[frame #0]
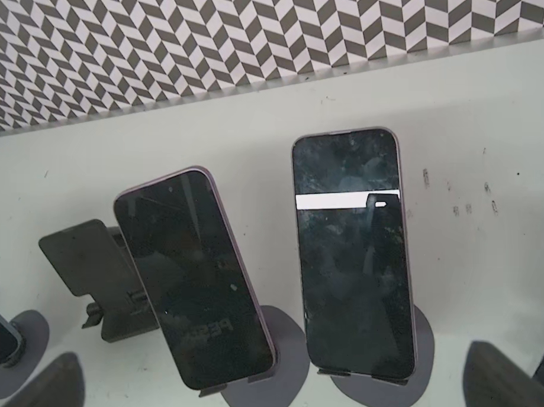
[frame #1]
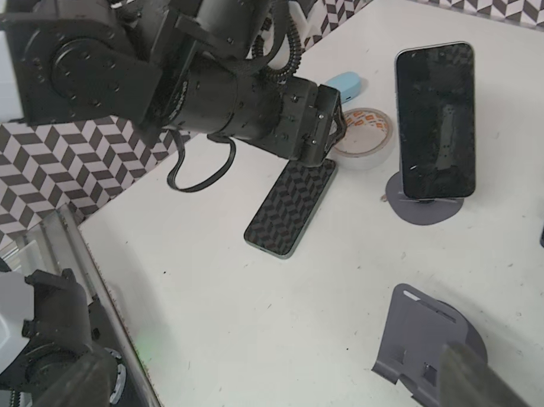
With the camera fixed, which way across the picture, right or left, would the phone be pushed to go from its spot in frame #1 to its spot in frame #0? Left.
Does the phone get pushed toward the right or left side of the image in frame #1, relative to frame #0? Right.
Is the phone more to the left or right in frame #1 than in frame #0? Right.
